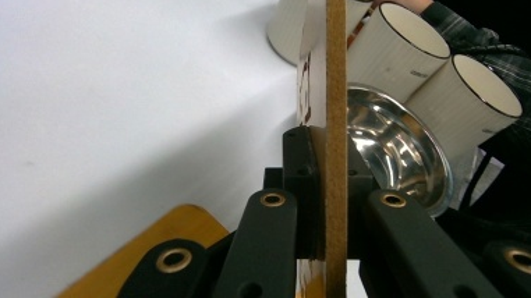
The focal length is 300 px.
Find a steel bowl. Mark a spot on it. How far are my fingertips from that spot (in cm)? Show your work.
Where the fingertips would meet: at (313, 151), depth ~ 11.4 cm
Steel bowl: at (396, 144), depth ~ 29.9 cm
Ahead = object depth - fingertip depth = 29.9 - 11.4 = 18.5 cm
Right of the fingertips ~ 9.8 cm
Down from the fingertips ~ 0.5 cm
Straight-line distance = sqrt(ahead**2 + right**2 + down**2) = sqrt(18.5**2 + 9.8**2 + 0.5**2) = 20.9 cm
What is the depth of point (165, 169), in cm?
21.0
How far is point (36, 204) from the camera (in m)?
0.167
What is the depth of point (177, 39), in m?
0.292
